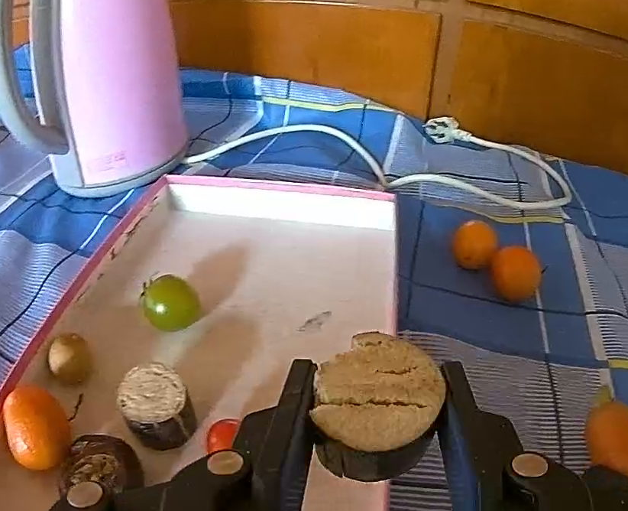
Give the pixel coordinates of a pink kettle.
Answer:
[104, 54]

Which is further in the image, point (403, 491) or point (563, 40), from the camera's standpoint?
point (563, 40)

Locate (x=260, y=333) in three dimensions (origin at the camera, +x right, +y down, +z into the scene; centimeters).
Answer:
(-3.2, 4.5, 27.0)

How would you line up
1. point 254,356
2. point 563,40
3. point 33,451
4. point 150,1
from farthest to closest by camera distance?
point 563,40 > point 150,1 > point 254,356 > point 33,451

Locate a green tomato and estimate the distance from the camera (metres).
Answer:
(169,303), 0.253 metres

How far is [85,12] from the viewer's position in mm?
301

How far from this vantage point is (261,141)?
18.61 inches

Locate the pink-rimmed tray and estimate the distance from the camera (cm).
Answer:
(257, 207), 36.1 cm

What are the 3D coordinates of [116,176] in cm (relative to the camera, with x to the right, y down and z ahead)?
(-17.4, -6.8, 38.2)

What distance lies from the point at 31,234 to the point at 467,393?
373 millimetres

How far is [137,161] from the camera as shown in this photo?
1.268 feet

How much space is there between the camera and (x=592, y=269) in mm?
336

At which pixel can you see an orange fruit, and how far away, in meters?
[35, 427], 0.173 meters

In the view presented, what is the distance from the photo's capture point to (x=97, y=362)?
0.245m

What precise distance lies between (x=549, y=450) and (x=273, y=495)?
0.650 ft

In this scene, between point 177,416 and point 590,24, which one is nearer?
point 177,416

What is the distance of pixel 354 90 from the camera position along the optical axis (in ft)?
1.720

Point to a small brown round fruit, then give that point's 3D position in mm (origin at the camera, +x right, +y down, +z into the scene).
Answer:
(69, 358), at (-131, 54, 222)

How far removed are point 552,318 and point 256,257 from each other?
212mm

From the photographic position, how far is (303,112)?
525 millimetres

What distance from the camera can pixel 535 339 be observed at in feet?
0.917

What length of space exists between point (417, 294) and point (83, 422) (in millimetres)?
222

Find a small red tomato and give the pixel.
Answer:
(222, 434)
